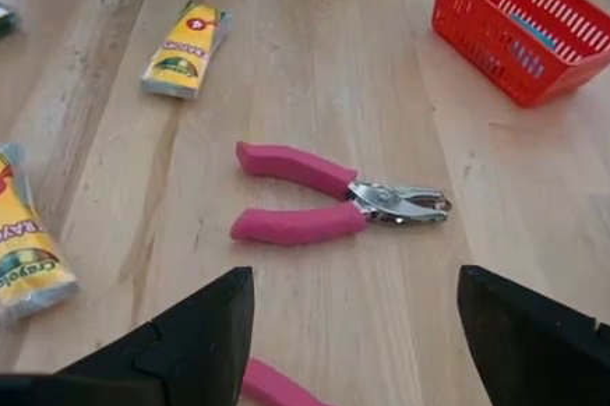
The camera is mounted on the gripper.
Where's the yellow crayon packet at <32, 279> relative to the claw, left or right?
Left.
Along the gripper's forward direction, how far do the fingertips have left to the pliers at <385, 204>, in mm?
157 mm.
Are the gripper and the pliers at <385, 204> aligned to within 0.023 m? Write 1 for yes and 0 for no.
0
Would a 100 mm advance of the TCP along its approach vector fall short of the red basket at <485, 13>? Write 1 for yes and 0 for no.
1
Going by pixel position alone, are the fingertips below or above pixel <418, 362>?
Above.
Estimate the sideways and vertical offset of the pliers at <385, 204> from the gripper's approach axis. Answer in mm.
33 mm to the right and 37 mm down.
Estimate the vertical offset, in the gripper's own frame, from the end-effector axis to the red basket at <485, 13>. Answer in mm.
75 mm up.
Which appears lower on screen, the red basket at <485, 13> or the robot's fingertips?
The robot's fingertips.
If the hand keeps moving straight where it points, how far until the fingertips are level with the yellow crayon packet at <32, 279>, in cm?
7.5 cm.
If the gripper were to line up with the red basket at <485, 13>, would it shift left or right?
Right.
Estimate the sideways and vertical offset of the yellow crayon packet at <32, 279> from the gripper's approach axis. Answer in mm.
131 mm to the left and 42 mm down.
